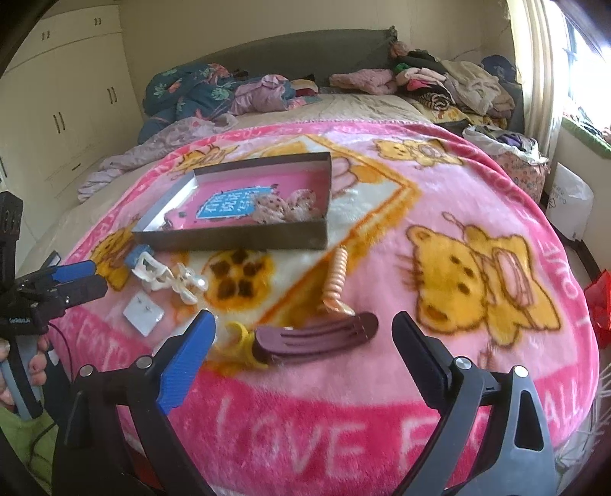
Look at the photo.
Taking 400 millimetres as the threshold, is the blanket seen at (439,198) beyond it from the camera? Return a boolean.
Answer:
False
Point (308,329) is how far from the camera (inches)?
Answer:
7.9 inches.
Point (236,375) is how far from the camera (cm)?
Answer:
18.1 centimetres.
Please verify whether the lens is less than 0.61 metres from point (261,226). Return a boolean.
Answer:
True
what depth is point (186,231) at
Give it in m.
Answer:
0.273 metres.
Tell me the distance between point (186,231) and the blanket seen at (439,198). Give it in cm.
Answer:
37.2 centimetres.
